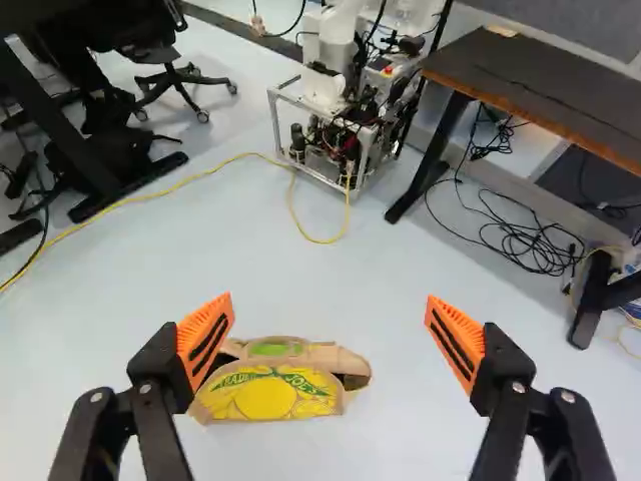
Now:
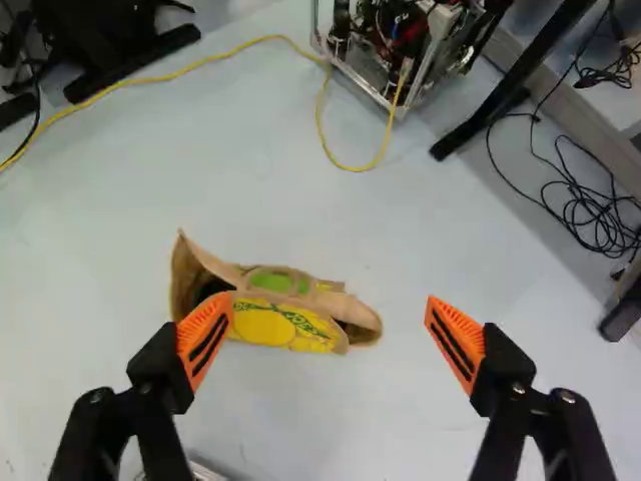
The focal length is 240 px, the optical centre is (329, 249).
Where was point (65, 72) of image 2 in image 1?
[68, 199]
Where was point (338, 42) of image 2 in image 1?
[297, 153]
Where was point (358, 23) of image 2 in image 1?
[310, 139]
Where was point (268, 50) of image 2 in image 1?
[244, 163]
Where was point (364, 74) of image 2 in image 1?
[321, 171]
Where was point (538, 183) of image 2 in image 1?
[475, 228]
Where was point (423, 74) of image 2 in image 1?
[363, 167]
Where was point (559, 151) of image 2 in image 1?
[484, 201]
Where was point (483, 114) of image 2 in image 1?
[417, 184]
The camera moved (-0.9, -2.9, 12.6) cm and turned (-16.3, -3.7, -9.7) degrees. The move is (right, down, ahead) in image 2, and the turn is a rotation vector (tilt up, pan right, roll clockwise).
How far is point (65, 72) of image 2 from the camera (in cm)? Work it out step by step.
Same point in image 1: (68, 199)
Lens distortion: too large to triangulate
Depth ≈ 95.8 cm
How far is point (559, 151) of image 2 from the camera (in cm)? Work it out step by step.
Same point in image 1: (484, 201)
Lens distortion: too large to triangulate
Depth ≈ 98.5 cm
